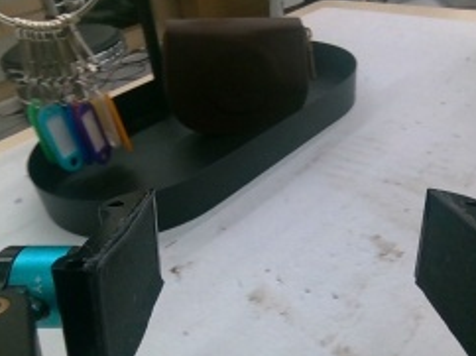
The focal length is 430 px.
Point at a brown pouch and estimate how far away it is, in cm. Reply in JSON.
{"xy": [238, 59], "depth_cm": 29.9}
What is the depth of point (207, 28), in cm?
29.3
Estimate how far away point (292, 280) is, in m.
0.221
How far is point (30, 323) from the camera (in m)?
0.064
